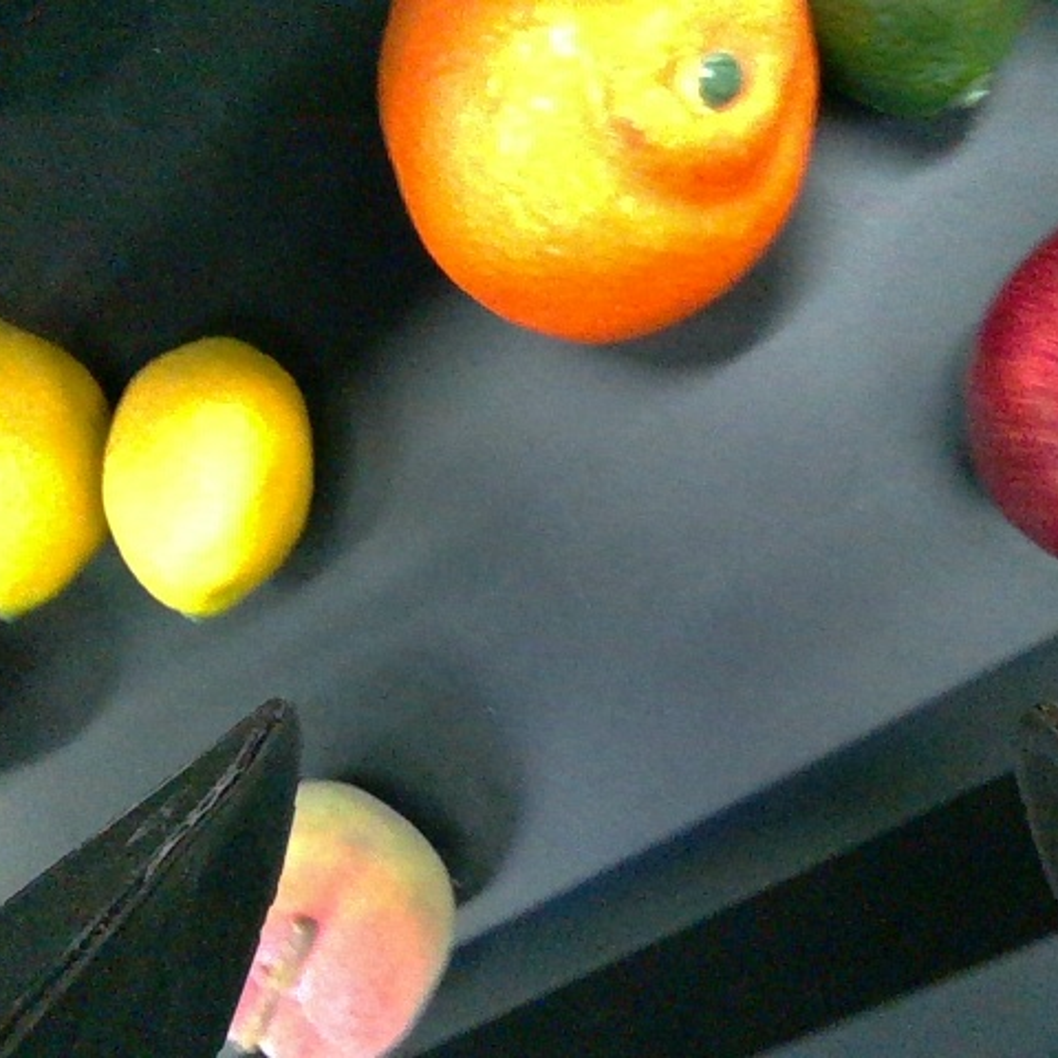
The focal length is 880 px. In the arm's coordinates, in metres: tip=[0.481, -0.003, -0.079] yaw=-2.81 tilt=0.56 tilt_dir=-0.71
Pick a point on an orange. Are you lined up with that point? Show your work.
Orange: at (602, 155)
Where the gripper would land: (771, 596)
Gap right in the picture ≈ -0.023 m
Gap up in the picture ≈ 0.088 m
Picture right, in the arm's axes = (cos(yaw), sin(yaw)) = (cos(-2.81), sin(-2.81)) = (-0.946, -0.326)
Picture up, in the arm's axes = (-sin(yaw), cos(yaw)) = (0.326, -0.946)
Move = gap right × picture right + gap up × picture up = -0.023 × (-0.946, -0.326) + 0.088 × (0.326, -0.946) = (0.050, -0.076) m
Target = tip + move = (0.481, -0.003) + (0.050, -0.076) = (0.531, -0.079) m
Length of the move = √(0.050² + (-0.076)²) = 0.091 m
Lined up (within 0.02 m)? 0.091 ≥ 0.02, so no
